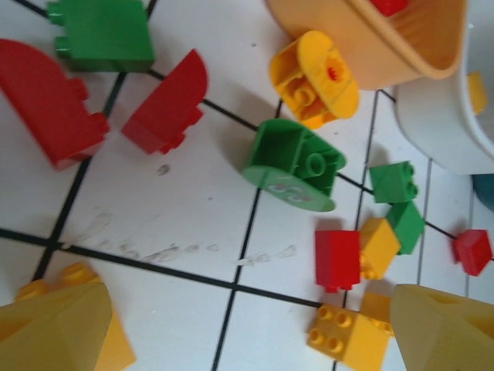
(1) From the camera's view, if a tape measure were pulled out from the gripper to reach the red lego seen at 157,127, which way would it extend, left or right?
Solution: Left
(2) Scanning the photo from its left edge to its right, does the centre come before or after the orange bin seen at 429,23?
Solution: Before
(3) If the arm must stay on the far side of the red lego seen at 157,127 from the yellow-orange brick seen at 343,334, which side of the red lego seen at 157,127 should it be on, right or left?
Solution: Left
